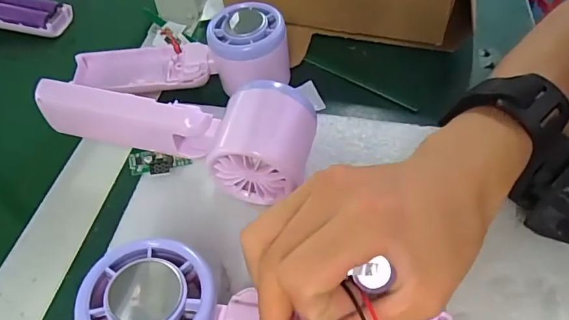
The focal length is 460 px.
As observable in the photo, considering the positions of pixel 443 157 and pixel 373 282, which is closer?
pixel 373 282

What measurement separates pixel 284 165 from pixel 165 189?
9.1 centimetres

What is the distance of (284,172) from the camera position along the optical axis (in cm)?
24.7

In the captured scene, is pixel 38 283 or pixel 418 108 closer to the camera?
pixel 38 283

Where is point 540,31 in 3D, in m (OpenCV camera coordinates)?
(0.172, -0.086, 0.306)

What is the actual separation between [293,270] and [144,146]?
0.158m

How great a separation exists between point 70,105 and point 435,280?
0.739 feet

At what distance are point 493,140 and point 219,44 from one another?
0.187 meters

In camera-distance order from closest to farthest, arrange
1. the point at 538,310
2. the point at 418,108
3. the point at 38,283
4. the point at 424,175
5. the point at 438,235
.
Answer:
the point at 438,235 → the point at 424,175 → the point at 538,310 → the point at 38,283 → the point at 418,108

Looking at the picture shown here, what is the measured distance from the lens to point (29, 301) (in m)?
0.259

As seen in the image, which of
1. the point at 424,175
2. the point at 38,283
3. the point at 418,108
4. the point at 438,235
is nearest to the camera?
the point at 438,235

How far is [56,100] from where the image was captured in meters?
0.275

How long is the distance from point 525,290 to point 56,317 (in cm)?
25.3

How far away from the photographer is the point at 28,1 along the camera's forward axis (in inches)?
16.96

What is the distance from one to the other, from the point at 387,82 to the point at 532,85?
5.02 inches

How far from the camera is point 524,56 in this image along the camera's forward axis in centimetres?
29.5

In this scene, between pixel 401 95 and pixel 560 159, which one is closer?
pixel 560 159

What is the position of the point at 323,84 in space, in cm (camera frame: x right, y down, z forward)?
(3.1, -6.0, 36.1)

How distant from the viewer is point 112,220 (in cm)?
28.8

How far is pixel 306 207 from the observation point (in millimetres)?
194

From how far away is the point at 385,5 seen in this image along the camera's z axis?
36.9 cm

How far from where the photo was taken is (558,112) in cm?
24.8

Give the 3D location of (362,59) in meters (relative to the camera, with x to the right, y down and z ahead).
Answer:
(0.066, -0.084, 0.383)
